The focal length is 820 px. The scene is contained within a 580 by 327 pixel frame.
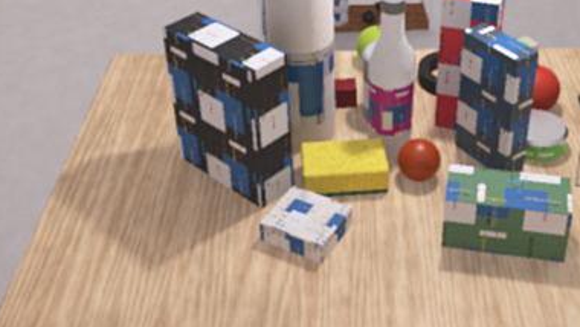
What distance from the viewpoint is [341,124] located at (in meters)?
1.182

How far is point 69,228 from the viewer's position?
103.8 centimetres

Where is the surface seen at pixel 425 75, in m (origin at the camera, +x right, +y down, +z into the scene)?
(0.206, -0.133, 1.231)

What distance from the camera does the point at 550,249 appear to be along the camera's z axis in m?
0.936

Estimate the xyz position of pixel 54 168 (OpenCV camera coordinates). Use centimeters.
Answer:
(-74.6, 1.3, 266.7)

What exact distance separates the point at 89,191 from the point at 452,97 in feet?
1.653

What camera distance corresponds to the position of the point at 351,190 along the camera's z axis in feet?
3.447

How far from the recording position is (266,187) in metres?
1.032

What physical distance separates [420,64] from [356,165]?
0.947 ft

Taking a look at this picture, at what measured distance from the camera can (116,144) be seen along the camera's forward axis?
1171 millimetres

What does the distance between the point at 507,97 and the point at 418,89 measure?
0.263 m

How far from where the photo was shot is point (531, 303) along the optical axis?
89.9cm

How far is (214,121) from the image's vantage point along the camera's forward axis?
1.028 metres

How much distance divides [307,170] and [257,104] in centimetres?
13.2
